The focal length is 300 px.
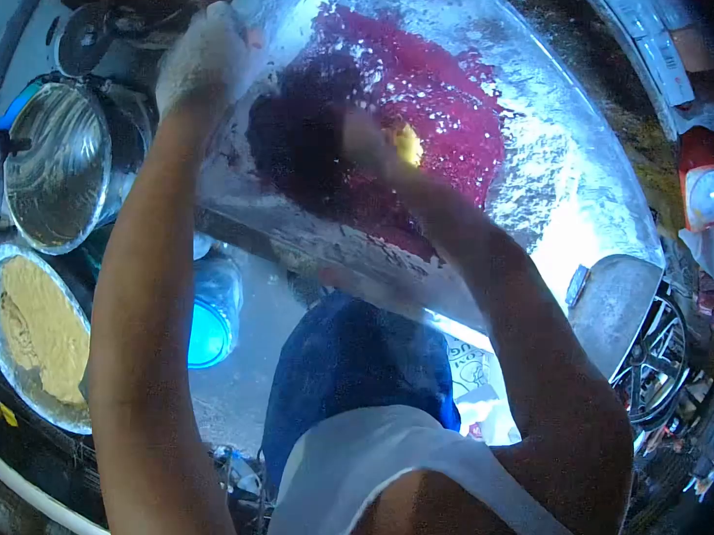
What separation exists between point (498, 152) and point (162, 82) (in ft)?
2.027

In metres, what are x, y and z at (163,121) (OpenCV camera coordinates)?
(-0.161, -0.130, 0.198)

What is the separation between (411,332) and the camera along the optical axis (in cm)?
60.6

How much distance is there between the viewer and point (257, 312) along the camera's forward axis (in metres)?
1.192

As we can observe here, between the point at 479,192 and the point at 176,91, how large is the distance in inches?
22.72

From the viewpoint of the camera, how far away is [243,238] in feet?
0.992

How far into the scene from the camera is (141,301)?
0.161 meters

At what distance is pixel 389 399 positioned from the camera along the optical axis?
0.466 m

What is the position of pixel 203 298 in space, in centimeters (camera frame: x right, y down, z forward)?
(-48.2, 9.9, 85.9)

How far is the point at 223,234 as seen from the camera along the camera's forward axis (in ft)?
0.960

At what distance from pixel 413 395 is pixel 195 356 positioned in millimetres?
738

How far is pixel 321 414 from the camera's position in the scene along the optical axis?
462 millimetres

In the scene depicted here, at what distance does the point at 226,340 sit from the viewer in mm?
889

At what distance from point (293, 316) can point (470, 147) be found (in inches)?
37.76

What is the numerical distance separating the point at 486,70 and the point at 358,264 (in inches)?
17.88

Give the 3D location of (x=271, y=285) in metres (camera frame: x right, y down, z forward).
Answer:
(-0.339, 0.070, 1.160)

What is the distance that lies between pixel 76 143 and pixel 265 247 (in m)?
0.706

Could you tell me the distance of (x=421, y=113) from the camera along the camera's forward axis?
525 millimetres
